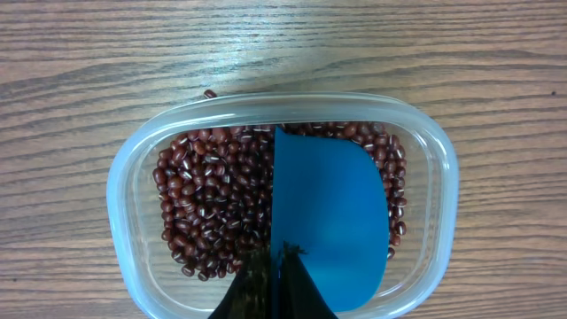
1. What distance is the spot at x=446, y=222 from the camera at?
136 millimeters
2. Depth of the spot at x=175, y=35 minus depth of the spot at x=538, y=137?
-32 millimeters
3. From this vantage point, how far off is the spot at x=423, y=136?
128 millimeters
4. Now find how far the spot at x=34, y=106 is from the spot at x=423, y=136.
226 millimeters
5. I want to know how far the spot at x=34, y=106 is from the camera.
179 millimeters
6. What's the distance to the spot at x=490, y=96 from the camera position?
196 millimeters
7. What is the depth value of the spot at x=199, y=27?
174 millimeters
